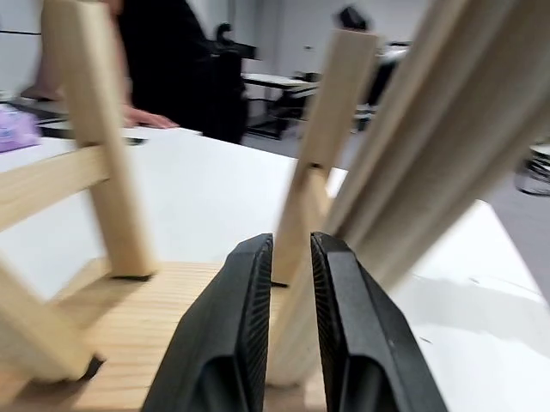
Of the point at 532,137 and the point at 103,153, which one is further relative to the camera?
the point at 103,153

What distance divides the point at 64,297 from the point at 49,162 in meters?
0.14

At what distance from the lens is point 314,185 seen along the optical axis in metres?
0.18

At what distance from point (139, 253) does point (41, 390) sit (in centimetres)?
10.9

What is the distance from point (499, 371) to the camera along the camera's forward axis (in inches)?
8.70

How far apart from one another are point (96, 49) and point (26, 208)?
10.6cm

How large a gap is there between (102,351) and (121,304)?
1.65 inches

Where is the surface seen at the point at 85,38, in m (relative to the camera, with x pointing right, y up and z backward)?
(-0.116, 0.108, -0.151)

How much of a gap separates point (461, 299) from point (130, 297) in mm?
334

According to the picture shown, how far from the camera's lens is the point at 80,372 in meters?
0.15

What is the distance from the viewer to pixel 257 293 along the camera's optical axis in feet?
0.22

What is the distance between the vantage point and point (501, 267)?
0.35 m

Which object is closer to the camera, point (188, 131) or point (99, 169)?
point (99, 169)

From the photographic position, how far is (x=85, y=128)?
166mm

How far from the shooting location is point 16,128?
20.10 inches

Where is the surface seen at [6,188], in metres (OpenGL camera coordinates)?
(-0.120, 0.015, -0.112)

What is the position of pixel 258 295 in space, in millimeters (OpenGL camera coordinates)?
(-7, -19, -68)

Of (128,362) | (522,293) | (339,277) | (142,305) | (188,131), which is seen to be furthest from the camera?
(188,131)

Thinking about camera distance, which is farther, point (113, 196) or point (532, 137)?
point (113, 196)

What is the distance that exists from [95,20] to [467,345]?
374 mm

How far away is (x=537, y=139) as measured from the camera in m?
0.08

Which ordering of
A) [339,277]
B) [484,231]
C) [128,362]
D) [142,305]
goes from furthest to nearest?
[484,231] → [142,305] → [128,362] → [339,277]

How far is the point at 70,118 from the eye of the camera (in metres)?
0.16
